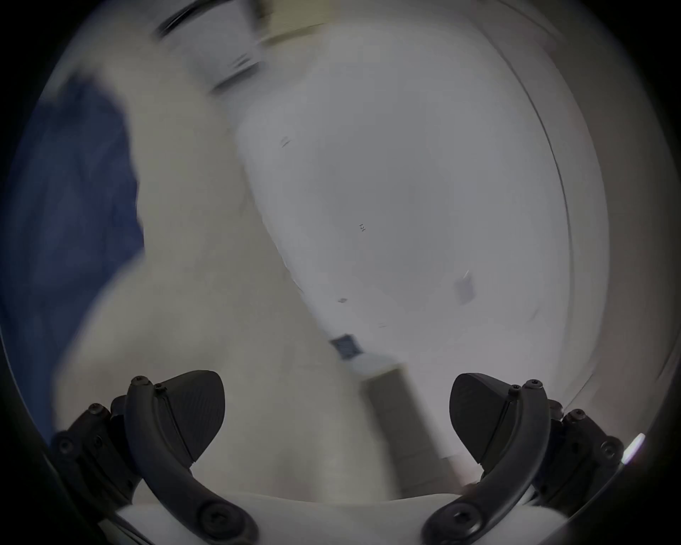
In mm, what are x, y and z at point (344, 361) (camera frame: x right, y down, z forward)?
(27, 587, 1270)

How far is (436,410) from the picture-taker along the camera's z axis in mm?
1531

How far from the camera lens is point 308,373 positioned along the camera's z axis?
2.137ft

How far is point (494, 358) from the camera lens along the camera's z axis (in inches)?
56.56

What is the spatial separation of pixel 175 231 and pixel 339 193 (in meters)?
0.880

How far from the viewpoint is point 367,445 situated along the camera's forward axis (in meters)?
0.665

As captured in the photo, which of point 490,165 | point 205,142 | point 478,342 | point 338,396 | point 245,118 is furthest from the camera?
point 478,342

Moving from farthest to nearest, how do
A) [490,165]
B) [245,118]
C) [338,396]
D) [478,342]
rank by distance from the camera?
[478,342] > [490,165] > [245,118] > [338,396]

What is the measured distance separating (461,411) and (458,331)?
61.09 inches

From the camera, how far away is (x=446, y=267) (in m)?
1.192

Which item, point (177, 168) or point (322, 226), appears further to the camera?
point (322, 226)

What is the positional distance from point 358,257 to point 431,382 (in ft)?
4.035

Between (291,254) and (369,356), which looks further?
(369,356)

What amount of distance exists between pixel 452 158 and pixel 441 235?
1.680ft

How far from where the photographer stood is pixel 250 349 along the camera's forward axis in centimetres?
42.6

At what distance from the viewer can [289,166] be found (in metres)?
0.996

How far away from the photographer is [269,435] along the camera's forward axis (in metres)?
0.318

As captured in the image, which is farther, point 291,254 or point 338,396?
point 291,254

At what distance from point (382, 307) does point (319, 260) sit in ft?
1.590

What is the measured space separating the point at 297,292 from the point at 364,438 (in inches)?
30.82

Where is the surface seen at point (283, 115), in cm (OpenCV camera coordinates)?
(-33.5, -91.8, 91.1)

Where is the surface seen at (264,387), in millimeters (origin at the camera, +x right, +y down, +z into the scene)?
(-177, 266, 402)

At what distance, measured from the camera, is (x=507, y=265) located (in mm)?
1216
